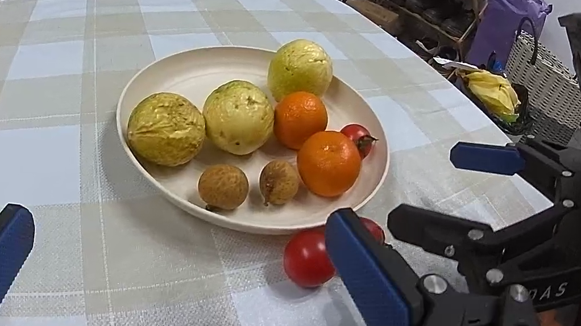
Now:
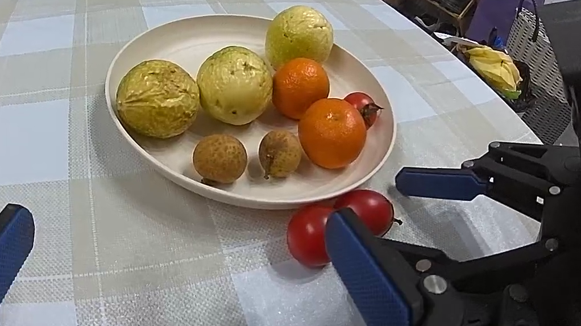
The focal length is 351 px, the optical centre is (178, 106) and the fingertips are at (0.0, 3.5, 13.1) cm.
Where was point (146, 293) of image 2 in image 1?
[152, 310]
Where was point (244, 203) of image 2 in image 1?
[245, 228]
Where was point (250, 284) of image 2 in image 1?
[249, 303]
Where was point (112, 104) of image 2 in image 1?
[123, 133]
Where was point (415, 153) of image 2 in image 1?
[408, 180]
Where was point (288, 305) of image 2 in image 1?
[283, 322]
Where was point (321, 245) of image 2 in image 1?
[316, 266]
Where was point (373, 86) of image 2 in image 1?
[369, 116]
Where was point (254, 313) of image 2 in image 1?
out of view
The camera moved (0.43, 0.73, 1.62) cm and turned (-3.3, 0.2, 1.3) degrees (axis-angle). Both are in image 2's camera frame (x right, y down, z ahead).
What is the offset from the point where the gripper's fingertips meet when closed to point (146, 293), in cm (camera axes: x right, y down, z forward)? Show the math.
In image 1: (152, 310)
Lens distortion: too large to triangulate
Depth ≈ 16.6 cm
Right of the camera ≈ -1.7 cm
Down from the camera ≈ 9.9 cm
Offset = (right, down, depth) − fingertips = (-1.7, 9.9, 16.6) − (0.0, 3.5, 13.1) = (-1.7, 6.4, 3.5) cm
Between the fingers? no
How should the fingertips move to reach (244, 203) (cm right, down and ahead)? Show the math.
In image 1: (245, 228)
Lens distortion: small
Corrected for the turn = (245, 228) rotated by (3.3, -0.2, -1.3) degrees = (245, 204)
Parallax in x = 245 − 244 = 1 px, too small to triangulate
Depth ≈ 18.3 cm
Right of the camera ≈ 3.6 cm
Down from the camera ≈ 5.3 cm
Offset = (right, down, depth) − fingertips = (3.6, 5.3, 18.3) − (0.0, 3.5, 13.1) = (3.6, 1.8, 5.2) cm
Between the fingers? no
